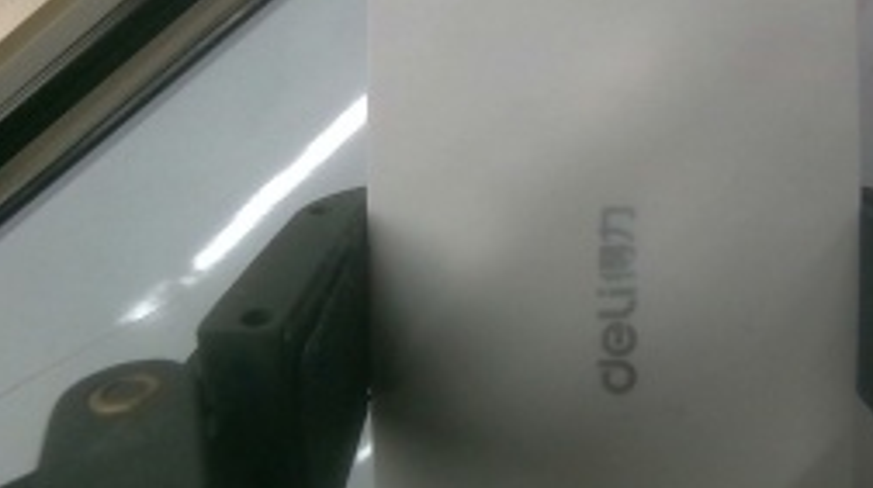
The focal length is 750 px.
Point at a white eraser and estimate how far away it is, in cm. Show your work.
Position in the image: (618, 154)
Opposite edges: (368, 195), (857, 195)
Size in the image = 857 − 368 = 489 px
Real size ≈ 6.1 cm
Depth = focal length × real size ÷ size in the image = 750 × 6.1 ÷ 489 = 9.4 cm
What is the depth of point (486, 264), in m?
0.09
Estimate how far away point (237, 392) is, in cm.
6.8
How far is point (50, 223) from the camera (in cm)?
12.1
